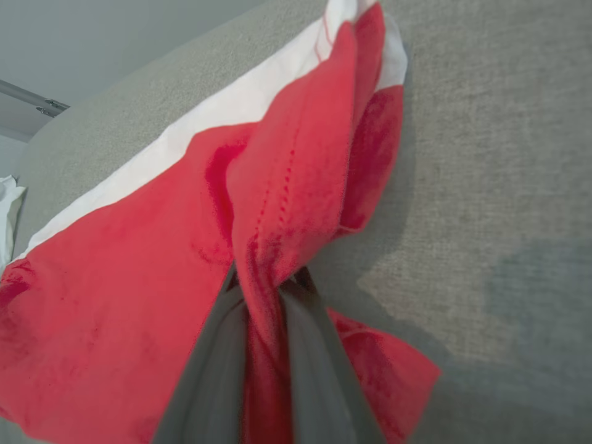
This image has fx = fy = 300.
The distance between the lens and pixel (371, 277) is 10.1 centimetres.
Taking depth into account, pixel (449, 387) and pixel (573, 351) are 2.9 centimetres apart.
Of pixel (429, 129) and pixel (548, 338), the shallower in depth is pixel (548, 338).
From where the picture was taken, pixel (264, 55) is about 16.1 centimetres away.
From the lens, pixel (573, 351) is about 7.6 centimetres away.
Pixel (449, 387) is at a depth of 8.6 centimetres.
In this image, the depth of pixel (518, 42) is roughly 9.5 centimetres.
